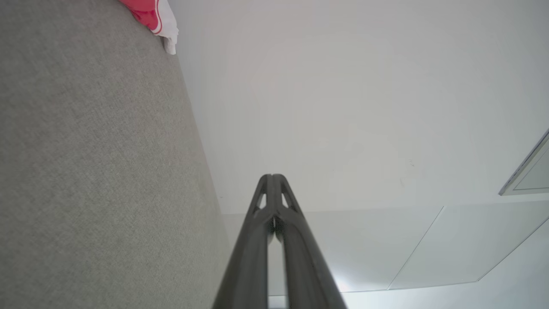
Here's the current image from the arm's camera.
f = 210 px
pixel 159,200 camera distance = 25.5 cm.
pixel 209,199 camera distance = 45.7 cm.
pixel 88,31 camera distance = 16.2 cm.
